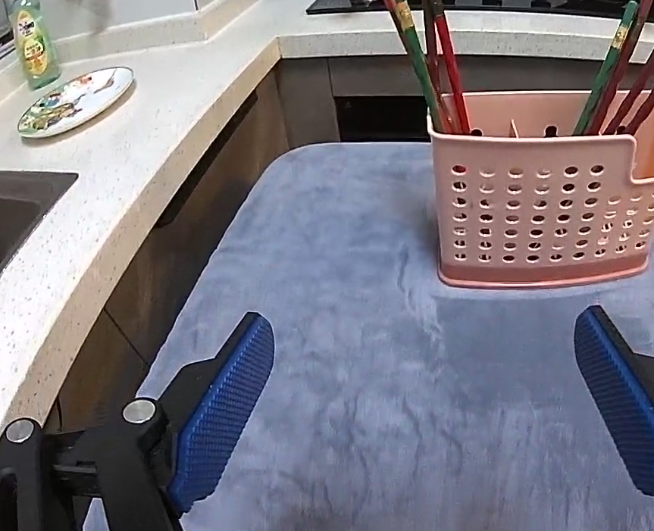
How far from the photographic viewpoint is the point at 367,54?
676 mm

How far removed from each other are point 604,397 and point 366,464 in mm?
234

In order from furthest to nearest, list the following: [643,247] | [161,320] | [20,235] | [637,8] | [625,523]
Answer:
[161,320] → [20,235] → [643,247] → [637,8] → [625,523]

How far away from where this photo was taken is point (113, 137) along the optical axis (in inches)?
20.61

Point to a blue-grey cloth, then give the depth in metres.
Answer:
(420,415), 0.305 metres

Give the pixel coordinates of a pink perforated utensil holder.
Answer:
(552, 199)

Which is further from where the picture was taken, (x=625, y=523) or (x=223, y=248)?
(x=223, y=248)

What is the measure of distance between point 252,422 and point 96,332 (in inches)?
7.12

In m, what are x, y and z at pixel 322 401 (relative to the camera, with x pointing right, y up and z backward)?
(-0.006, -0.099, -0.329)

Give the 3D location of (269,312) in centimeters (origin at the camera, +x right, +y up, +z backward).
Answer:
(-5.0, -4.0, -39.6)

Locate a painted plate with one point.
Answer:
[76, 101]

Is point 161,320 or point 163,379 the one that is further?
point 161,320

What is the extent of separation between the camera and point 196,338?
387 mm

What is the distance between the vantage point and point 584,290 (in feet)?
1.117

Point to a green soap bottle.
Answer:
(33,36)

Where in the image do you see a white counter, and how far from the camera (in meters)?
(64, 226), 0.411 meters

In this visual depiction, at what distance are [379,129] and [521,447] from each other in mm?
635

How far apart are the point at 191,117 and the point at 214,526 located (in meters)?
0.433

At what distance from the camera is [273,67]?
0.729 meters

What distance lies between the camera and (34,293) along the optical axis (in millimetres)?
351

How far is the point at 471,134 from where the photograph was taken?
33.3cm

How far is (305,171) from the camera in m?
0.528
